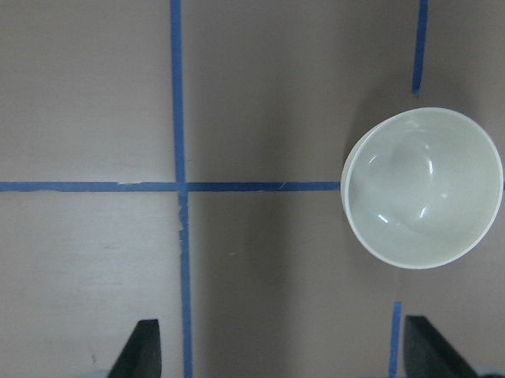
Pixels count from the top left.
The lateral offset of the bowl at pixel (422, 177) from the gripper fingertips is 16.7 centimetres right.
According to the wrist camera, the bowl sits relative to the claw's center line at 3.5 centimetres up.
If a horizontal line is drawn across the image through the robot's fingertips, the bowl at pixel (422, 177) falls above it.
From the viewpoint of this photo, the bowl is 41.6 centimetres away.
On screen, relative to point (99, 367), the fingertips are higher.
